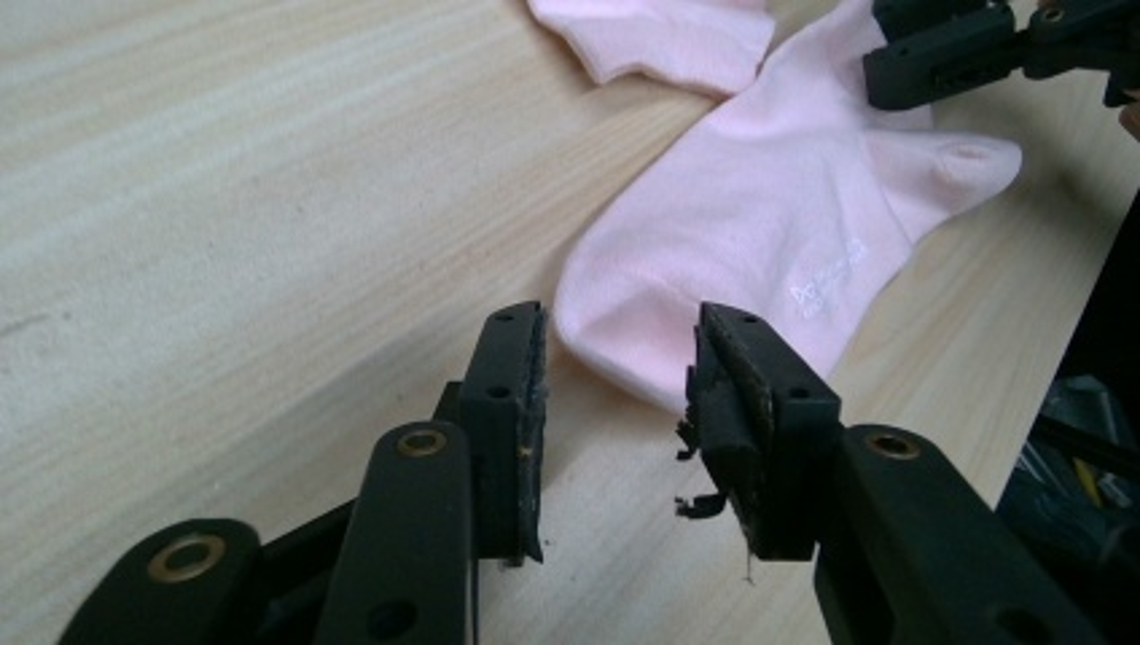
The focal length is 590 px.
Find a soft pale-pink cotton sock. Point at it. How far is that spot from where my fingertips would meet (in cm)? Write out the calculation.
Where the fingertips would meet: at (620, 361), depth ~ 11.4 cm
Soft pale-pink cotton sock: at (772, 221), depth ~ 15.7 cm
Ahead = object depth - fingertip depth = 15.7 - 11.4 = 4.3 cm
Right of the fingertips ~ 4.5 cm
Down from the fingertips ~ -3.5 cm
Straight-line distance = sqrt(ahead**2 + right**2 + down**2) = sqrt(4.3**2 + 4.5**2 + (-3.5)**2) = 7.1 cm
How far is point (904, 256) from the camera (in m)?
0.191
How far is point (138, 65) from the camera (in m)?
0.115
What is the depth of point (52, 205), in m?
0.103
